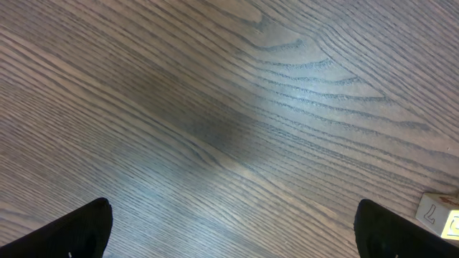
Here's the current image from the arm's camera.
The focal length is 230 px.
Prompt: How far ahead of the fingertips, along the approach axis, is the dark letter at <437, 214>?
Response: Estimated 0.087 m.

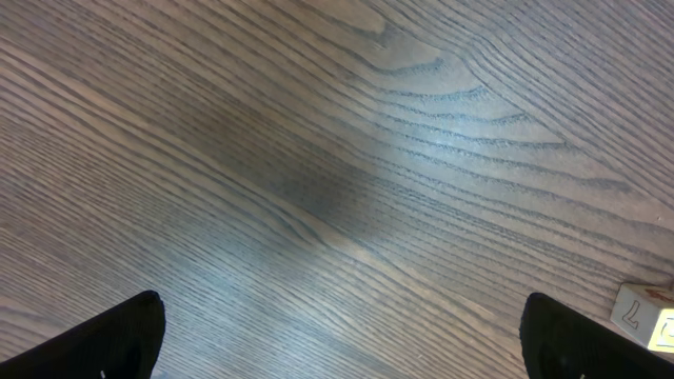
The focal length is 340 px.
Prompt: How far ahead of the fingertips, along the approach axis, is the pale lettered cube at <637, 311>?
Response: Estimated 0.090 m.

